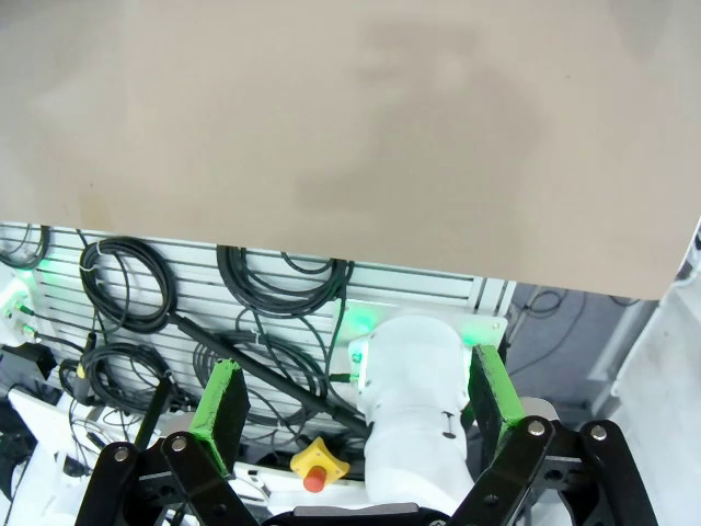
Pixel (200, 330) from pixel (451, 263), distance in metres? Tell me briefly. Around 0.409 m.
distance camera pixel (575, 364)
(Unit: metres) Answer in a sentence. I'd estimate 1.527 m.
Give the depth of pixel (392, 158) relative to the camera. (Unit: metres) Answer in a sentence. It's about 0.291 m away.
Give the depth of pixel (200, 330) relative to the camera. (Unit: metres) Tell me briefly. Approximately 0.574 m.
For pixel (552, 274) and pixel (242, 261), whose distance to the camera is larger? Answer in a sentence. Pixel (242, 261) is the farther one.
How distant is pixel (575, 364) from pixel (552, 274) in metres? Answer in a sentence. It comes to 1.496 m.
